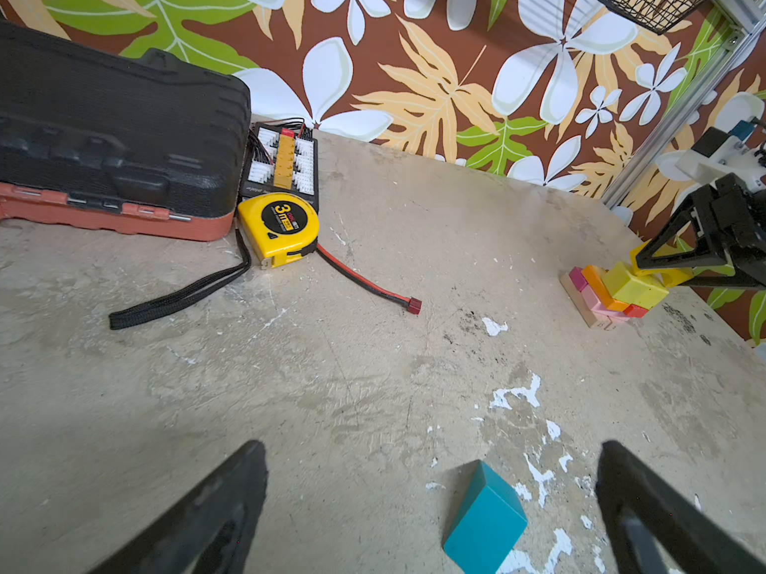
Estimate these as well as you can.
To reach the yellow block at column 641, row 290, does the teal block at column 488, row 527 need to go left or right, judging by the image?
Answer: right
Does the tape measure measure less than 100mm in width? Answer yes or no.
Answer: Yes
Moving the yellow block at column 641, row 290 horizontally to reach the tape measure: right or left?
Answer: left
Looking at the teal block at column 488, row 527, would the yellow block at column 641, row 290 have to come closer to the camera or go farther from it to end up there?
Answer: closer
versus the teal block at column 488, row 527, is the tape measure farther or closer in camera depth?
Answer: farther
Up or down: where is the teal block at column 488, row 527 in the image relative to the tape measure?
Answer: down
